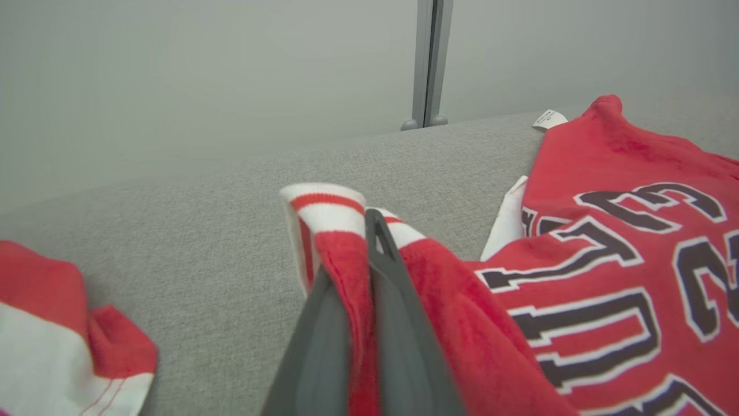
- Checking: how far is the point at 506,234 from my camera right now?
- 17.9 centimeters
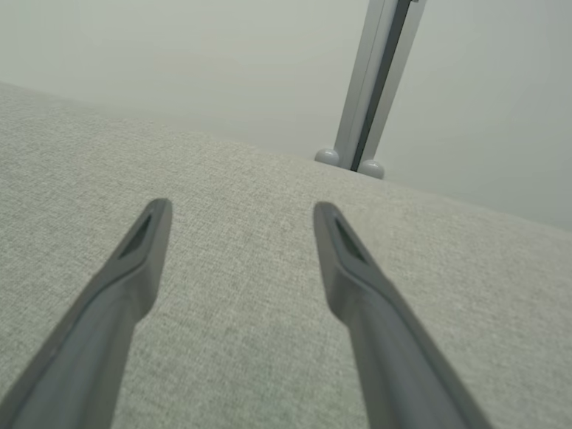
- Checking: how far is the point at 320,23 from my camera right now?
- 48.9 centimeters
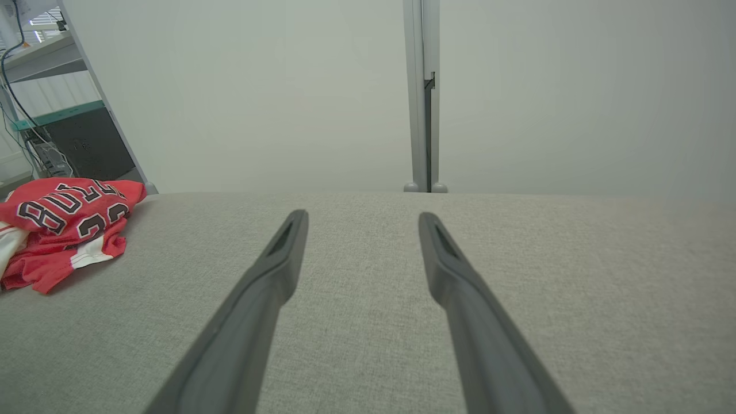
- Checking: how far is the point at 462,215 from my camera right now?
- 34.9 centimeters
